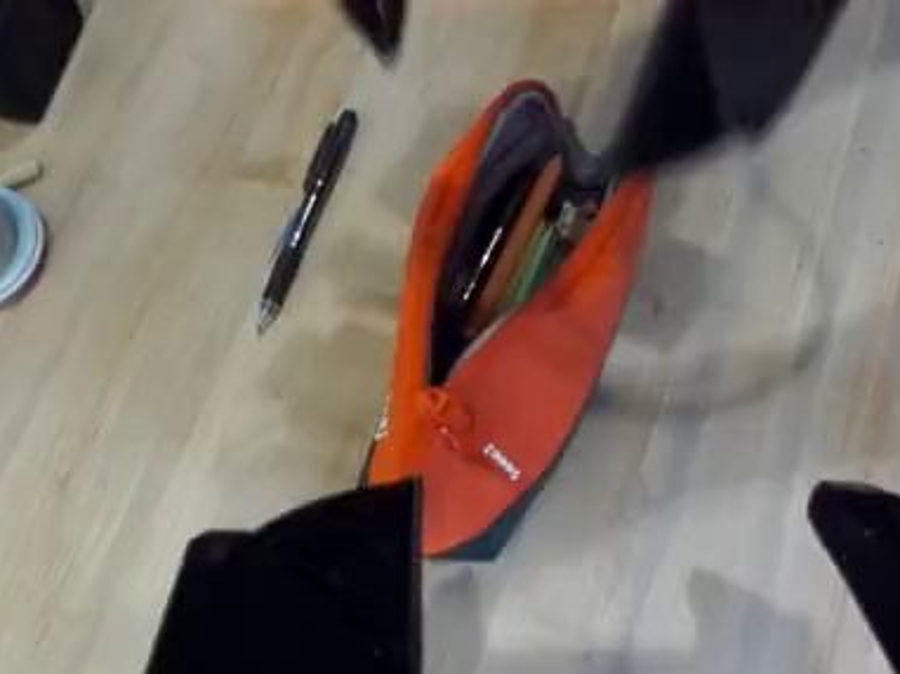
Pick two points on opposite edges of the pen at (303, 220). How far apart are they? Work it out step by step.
Actual size ≈ 14.5 cm
Edge pixels: (257, 333), (349, 108)
Apparent size = √((349 - 257)² + (333 - 108)²) = 243 px
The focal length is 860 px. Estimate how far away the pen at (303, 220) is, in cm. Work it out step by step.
Distance = focal length × actual size / apparent size = 860 × 14.5 / 243 = 51.3 cm
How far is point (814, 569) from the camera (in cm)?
39.6
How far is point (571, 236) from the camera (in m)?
0.426
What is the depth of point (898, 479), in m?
0.405
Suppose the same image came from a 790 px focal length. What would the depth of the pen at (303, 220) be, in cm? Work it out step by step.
Distance = focal length × actual size / apparent size = 790 × 14.5 / 243 = 47.1 cm
